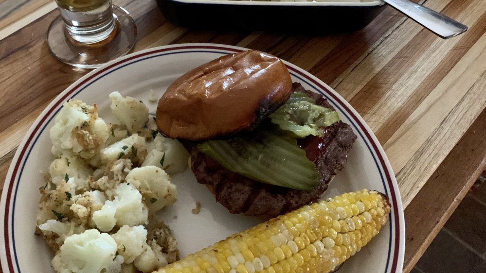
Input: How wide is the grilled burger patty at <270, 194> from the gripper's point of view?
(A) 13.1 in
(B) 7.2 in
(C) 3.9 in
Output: C
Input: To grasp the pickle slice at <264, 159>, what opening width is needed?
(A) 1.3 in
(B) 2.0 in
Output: A
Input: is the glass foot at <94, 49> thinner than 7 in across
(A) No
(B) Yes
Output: B
